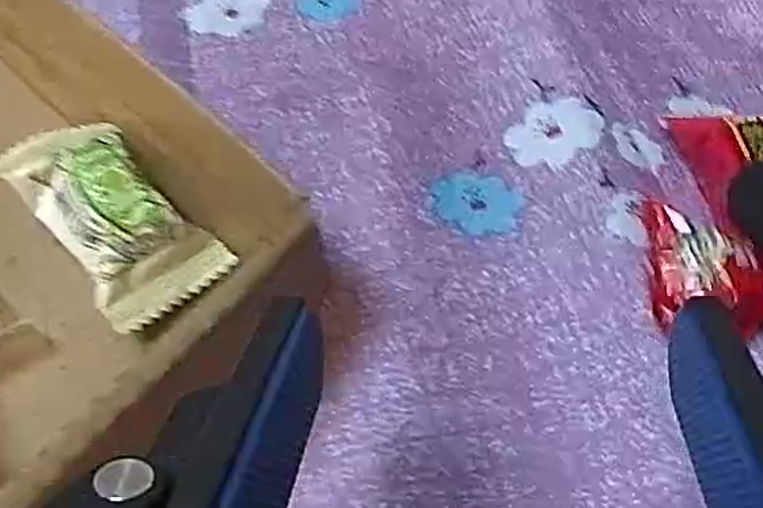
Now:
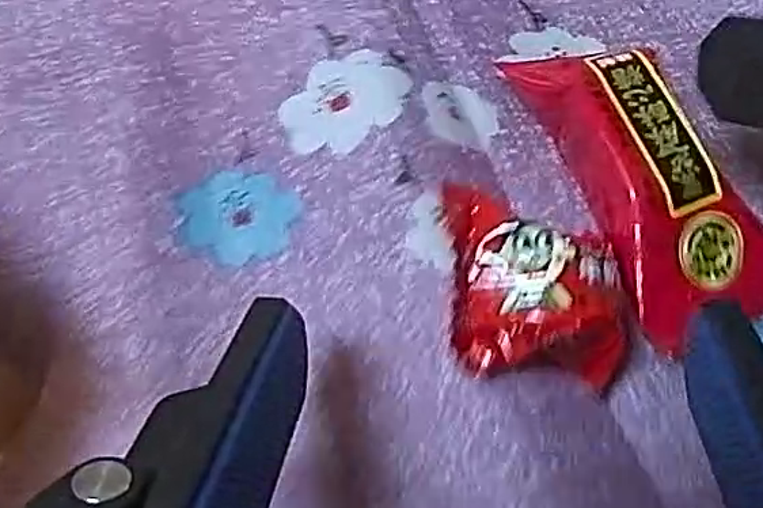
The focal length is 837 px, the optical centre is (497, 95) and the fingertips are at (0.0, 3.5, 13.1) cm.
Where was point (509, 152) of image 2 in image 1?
[671, 178]
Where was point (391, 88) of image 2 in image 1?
[591, 124]
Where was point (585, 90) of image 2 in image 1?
[722, 139]
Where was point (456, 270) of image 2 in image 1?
[649, 246]
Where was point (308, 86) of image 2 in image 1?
[527, 119]
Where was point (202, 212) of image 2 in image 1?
[448, 197]
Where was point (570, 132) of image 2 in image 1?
[708, 169]
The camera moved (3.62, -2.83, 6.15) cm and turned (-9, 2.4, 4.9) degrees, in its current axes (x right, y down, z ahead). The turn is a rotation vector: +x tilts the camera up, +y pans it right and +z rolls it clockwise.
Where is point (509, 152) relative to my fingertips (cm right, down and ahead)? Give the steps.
Match in image 1: (671, 178)
Lens distortion: small
Corrected for the turn = (671, 178) rotated by (9, -2.4, -4.9) degrees = (635, 33)
Disparity in x = 635 - 509 = 126 px
Pixels from centre = 635 - 497 = 138 px
Depth = (focal length * move right - pixels from centre * move ahead) / disparity = (837 * 3.62 - 138 * 6.15) / 126 = (3029.94 - 848.7) / 126 = 2181.24 / 126 = 17.3 cm
Right of the camera = (x - centre x) * depth / focal length = (509 - 497) * 17.3 / 837 = 0.2 cm
Down from the camera = (y - centre y) * depth / focal length = (152 - 95) * 17.3 / 837 = 1.2 cm
Offset = (right, down, depth) - fingertips = (0.2, 1.2, 17.3) - (0.0, 3.5, 13.1) = (0.2, -2.3, 4.2) cm
Would the fingertips close on that exact spot? no
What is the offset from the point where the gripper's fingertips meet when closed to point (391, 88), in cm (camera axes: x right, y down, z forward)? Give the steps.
Match in image 1: (591, 124)
Lens distortion: small
Corrected for the turn = (591, 124) rotated by (9, -2.4, -4.9) degrees = (553, -14)
Disparity in x = 553 - 391 = 162 px
Pixels from centre = 553 - 497 = 56 px
Depth = (focal length * move right - pixels from centre * move ahead) / disparity = (837 * 3.62 - 56 * 6.15) / 162 = (3029.94 - 344.4) / 162 = 2685.54 / 162 = 16.6 cm
Right of the camera = (x - centre x) * depth / focal length = (391 - 497) * 16.6 / 837 = -2.1 cm
Down from the camera = (y - centre y) * depth / focal length = (88 - 95) * 16.6 / 837 = -0.1 cm
Offset = (right, down, depth) - fingertips = (-2.1, -0.1, 16.6) - (0.0, 3.5, 13.1) = (-2.1, -3.6, 3.5) cm
Would the fingertips close on that exact spot? no
